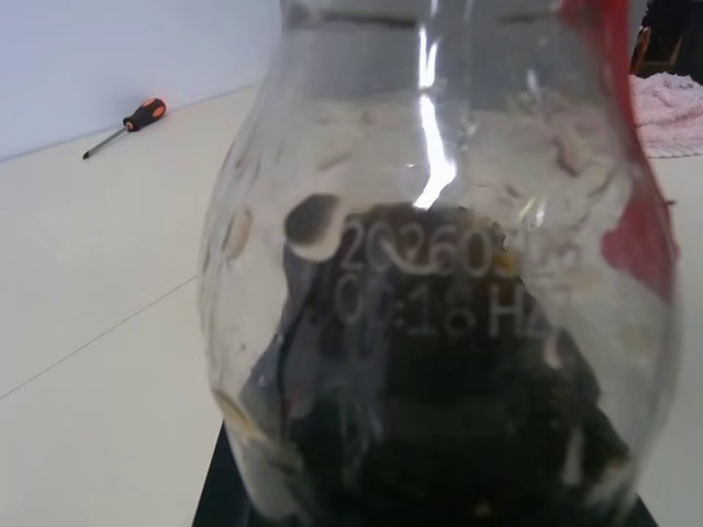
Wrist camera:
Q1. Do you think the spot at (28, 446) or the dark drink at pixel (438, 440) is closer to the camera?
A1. The dark drink at pixel (438, 440)

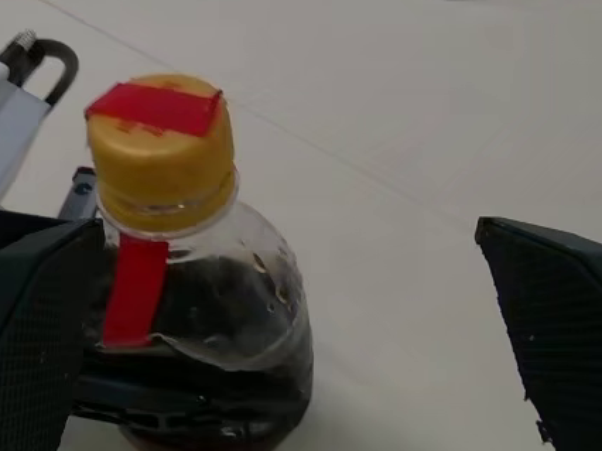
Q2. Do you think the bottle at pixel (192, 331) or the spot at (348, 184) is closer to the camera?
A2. The bottle at pixel (192, 331)

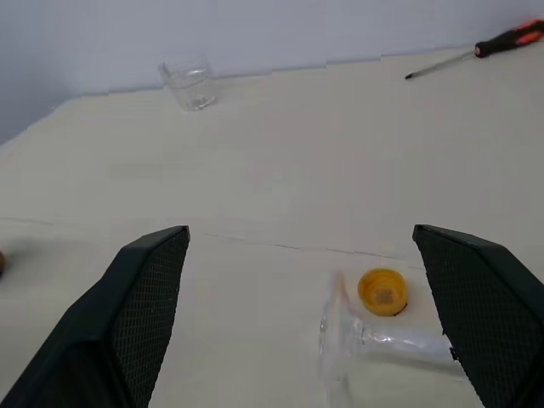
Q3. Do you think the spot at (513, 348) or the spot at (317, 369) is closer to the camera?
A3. The spot at (513, 348)

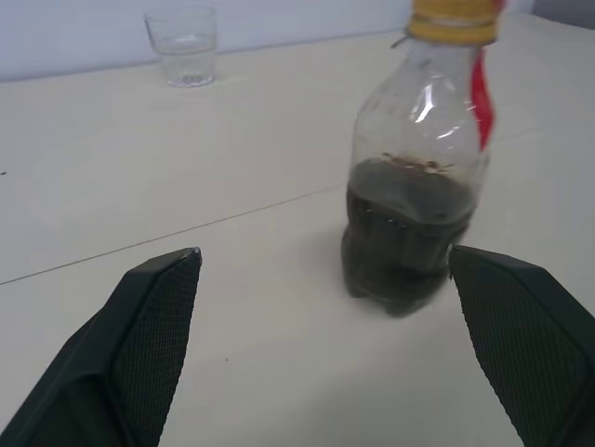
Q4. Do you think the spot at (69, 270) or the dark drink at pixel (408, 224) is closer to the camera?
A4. The dark drink at pixel (408, 224)

